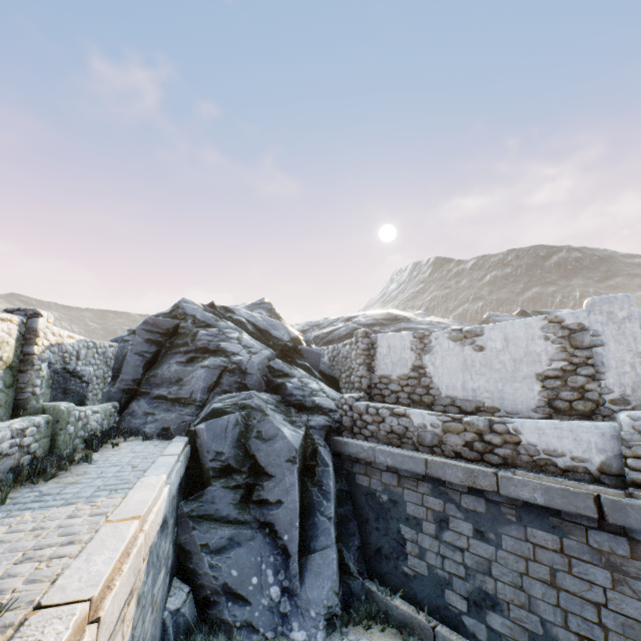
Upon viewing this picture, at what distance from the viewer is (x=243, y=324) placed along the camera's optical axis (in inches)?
482

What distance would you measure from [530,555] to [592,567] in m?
0.84

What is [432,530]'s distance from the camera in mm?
6703

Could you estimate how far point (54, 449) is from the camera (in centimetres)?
648

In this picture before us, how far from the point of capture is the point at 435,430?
23.8 feet

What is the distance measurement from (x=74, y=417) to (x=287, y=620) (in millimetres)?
6212

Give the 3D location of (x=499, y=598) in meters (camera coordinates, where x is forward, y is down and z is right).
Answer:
(5.57, 4.83, 3.11)

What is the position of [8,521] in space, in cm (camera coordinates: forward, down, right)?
(396, 248, -385)

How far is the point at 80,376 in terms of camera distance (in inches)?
350

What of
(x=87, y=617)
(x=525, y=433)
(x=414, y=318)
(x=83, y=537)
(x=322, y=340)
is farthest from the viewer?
(x=414, y=318)

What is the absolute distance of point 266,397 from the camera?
9250mm

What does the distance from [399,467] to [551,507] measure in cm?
296

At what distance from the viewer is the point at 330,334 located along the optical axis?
2055 centimetres

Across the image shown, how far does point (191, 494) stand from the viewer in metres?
7.75

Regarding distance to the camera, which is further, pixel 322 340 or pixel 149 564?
pixel 322 340

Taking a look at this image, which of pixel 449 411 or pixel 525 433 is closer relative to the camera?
pixel 525 433

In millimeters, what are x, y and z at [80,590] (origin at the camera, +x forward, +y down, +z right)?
(2492, 2099, -1865)

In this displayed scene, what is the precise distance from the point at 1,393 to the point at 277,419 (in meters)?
5.75

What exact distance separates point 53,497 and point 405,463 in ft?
21.2

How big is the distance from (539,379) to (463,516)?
10.4ft

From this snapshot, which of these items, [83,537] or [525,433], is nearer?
[83,537]

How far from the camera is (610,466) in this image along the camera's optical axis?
16.4ft

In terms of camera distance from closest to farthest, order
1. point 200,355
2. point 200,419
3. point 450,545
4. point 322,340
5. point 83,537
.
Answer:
point 83,537
point 450,545
point 200,419
point 200,355
point 322,340
